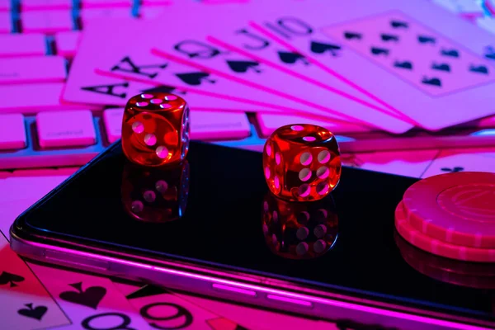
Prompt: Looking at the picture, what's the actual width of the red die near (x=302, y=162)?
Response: approx. 0.8 in

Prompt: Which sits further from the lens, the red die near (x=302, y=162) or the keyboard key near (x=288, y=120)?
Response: the keyboard key

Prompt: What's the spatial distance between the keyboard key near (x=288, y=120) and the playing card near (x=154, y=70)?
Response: approx. 2.3 in

